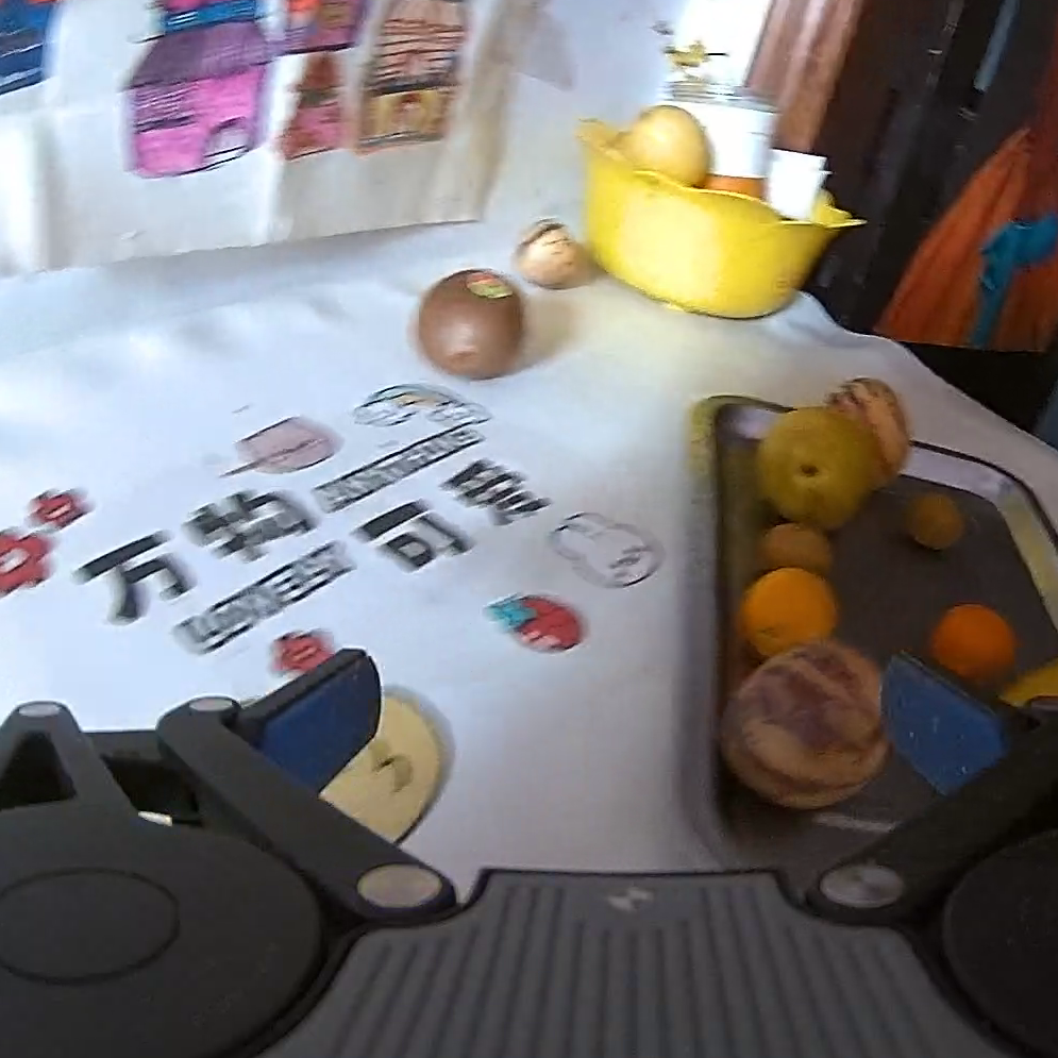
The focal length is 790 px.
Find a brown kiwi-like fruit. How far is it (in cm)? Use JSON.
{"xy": [470, 323], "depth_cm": 36.4}
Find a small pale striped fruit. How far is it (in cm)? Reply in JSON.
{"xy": [554, 251], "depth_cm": 51.1}
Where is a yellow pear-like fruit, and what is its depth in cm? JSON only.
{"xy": [816, 467], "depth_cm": 32.9}
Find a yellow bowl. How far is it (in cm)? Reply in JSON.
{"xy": [709, 239], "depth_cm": 50.5}
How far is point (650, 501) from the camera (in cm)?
34.3
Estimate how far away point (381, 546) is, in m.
0.267
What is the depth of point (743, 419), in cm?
42.6
